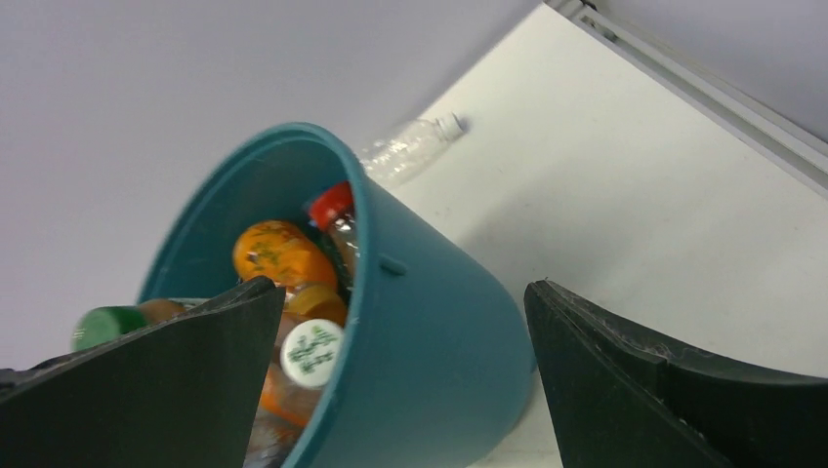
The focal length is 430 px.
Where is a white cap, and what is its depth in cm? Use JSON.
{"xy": [311, 345], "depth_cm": 18.4}
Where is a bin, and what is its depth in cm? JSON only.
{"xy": [427, 395], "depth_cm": 23.3}
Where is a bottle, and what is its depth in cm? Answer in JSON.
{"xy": [400, 155], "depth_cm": 61.4}
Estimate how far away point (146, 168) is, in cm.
56.0
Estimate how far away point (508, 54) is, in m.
0.574
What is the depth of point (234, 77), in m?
0.515
